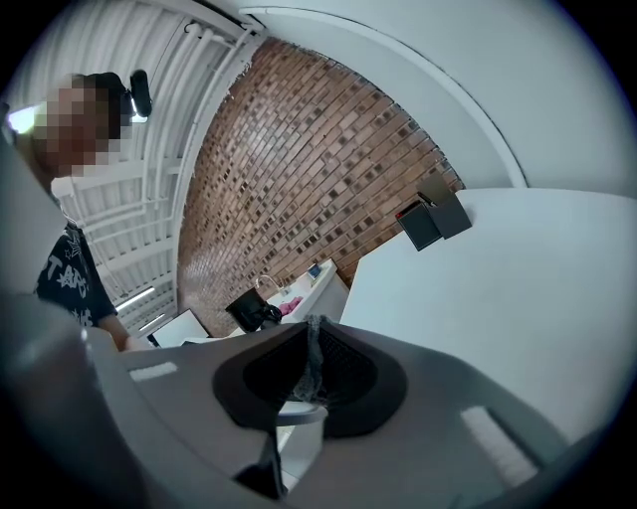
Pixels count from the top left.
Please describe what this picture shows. A fisheye view from a gripper shows white surfaces, a dark open box, a brick wall, a white beamed ceiling, and a person in a dark printed shirt with a blurred face.
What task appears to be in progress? Possibly handling a grey, cloth-like item.
Point column 250, row 260 — depth? No need to be exact. Reply in plain English. It's roughly 128 centimetres from the lens.
closest to cam between point column 279, row 246 and point column 280, row 154? Reply in plain English. The closer one is point column 280, row 154.
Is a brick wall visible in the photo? Yes, it is.
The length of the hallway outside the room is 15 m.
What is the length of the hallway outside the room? The hallway outside the room is 15 m long.
Out of the point seen at column 315, row 350 and point column 337, row 237, which is closer in? Reply in plain English. The point seen at column 315, row 350 is nearer the lens.
What's the distance from my viewpoint to point column 293, row 250? No need to be exact. Reply in plain English. I'd say 104 centimetres.
